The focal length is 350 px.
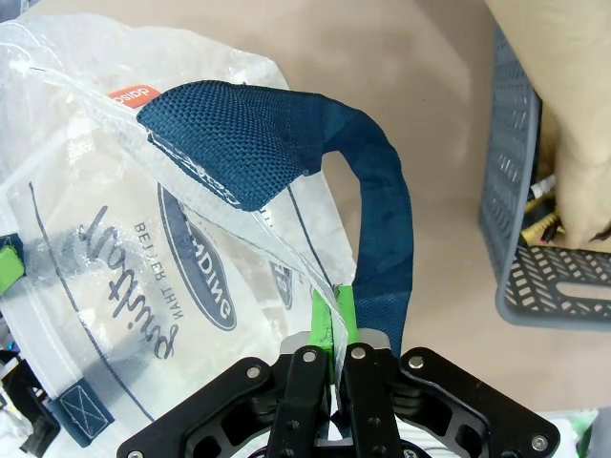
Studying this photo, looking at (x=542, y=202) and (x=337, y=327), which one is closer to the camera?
(x=337, y=327)

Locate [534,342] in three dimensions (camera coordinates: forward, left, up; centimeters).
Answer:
(30.0, -24.7, -10.8)

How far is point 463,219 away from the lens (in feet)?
0.974

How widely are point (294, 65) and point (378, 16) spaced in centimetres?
9.5

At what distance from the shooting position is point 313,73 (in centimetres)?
30.9

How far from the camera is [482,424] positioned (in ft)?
0.238

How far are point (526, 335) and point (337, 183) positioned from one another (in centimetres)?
25.4

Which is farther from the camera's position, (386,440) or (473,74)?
(473,74)

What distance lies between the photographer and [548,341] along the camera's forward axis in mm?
293

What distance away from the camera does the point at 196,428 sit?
0.260 ft

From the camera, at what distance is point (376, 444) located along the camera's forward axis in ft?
0.223

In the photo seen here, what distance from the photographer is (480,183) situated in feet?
0.924

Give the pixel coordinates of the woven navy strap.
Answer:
[382,218]

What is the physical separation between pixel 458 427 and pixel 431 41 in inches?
11.78

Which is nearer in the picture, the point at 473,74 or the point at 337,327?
the point at 337,327

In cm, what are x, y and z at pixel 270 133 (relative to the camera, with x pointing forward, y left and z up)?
(12.2, 1.1, 3.9)

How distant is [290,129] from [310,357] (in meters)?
0.087

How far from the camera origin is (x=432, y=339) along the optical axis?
1.121 feet
